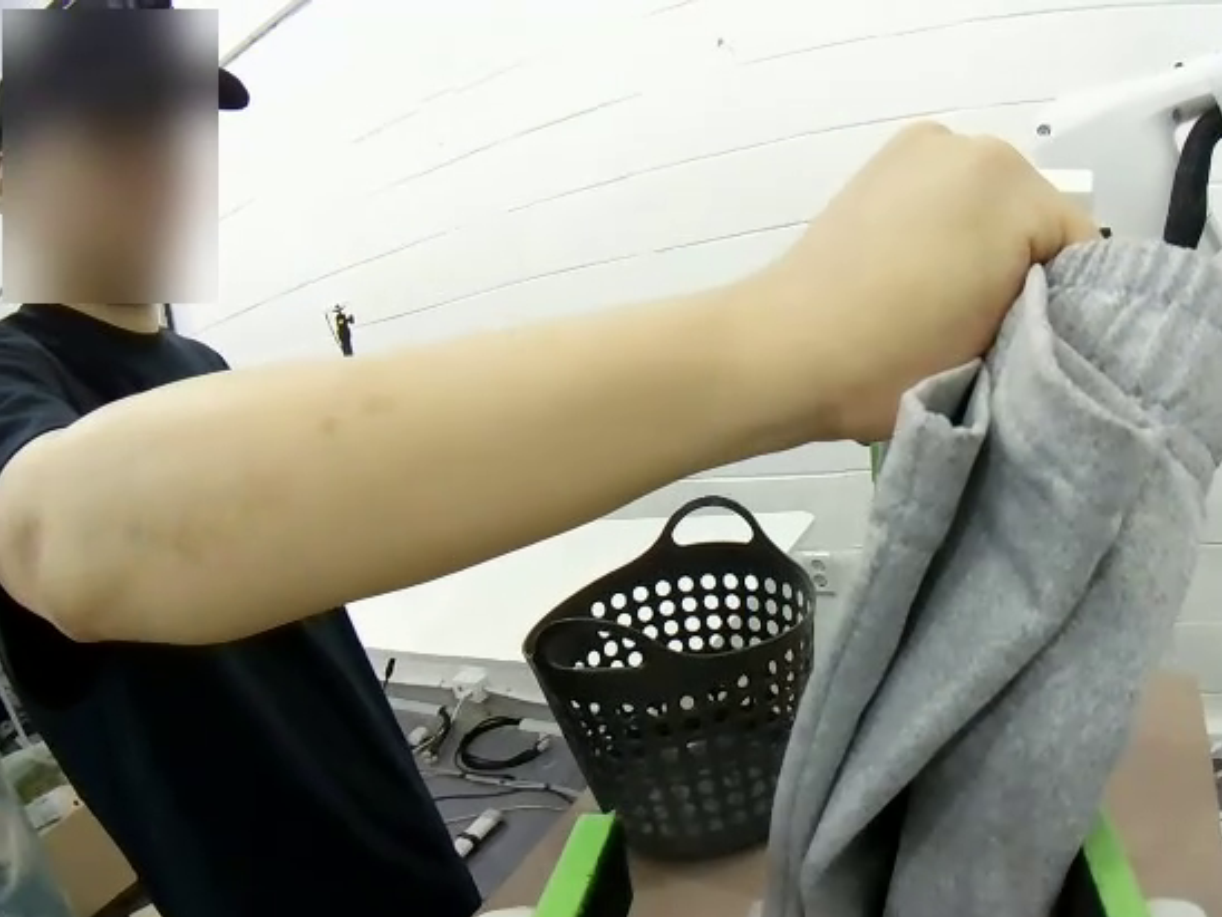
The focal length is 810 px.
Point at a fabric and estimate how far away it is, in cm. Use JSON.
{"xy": [246, 768], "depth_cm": 49.4}
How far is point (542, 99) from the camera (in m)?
1.751
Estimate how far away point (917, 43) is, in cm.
141.6
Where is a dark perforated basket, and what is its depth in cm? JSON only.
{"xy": [672, 668], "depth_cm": 54.9}
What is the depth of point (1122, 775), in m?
0.626
